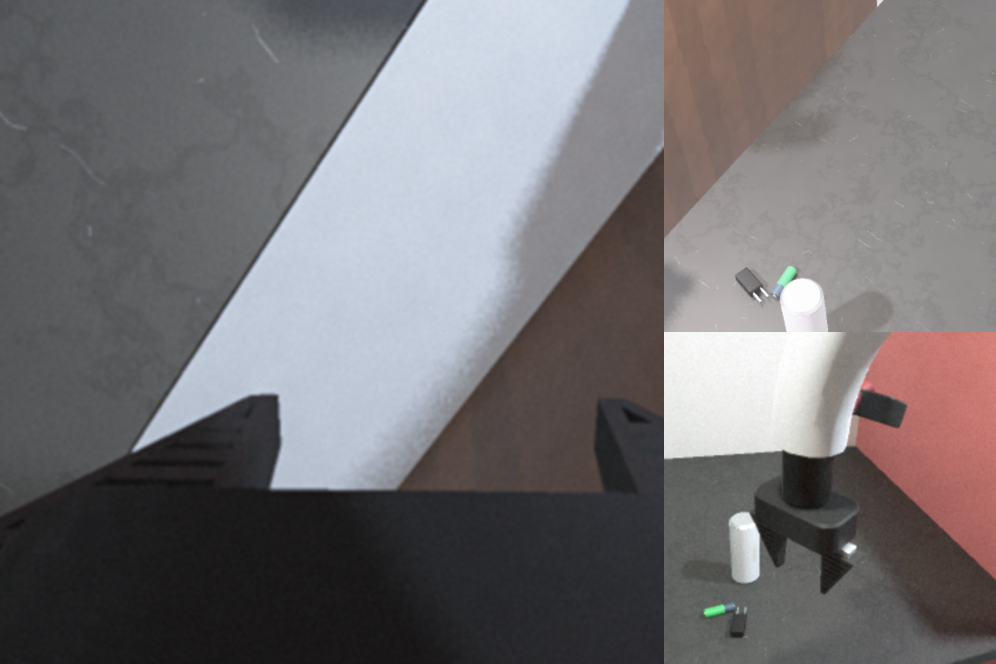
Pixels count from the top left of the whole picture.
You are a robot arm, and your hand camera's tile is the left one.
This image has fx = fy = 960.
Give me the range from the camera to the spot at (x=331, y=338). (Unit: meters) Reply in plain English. Measured from the camera, the spot at (x=331, y=338) is 1.265 meters away.
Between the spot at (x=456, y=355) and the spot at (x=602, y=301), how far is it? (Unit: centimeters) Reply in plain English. The spot at (x=602, y=301) and the spot at (x=456, y=355) are 27.7 centimeters apart.
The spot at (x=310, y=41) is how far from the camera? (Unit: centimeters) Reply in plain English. The spot at (x=310, y=41) has a depth from the camera of 40.6 centimeters.
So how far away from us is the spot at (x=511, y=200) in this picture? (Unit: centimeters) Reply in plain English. The distance between the lens and the spot at (x=511, y=200) is 117.0 centimeters.
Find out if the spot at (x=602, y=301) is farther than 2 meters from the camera no
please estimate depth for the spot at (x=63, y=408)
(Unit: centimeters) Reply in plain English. Looking through the camera, the spot at (x=63, y=408) is about 48.5 centimeters away.
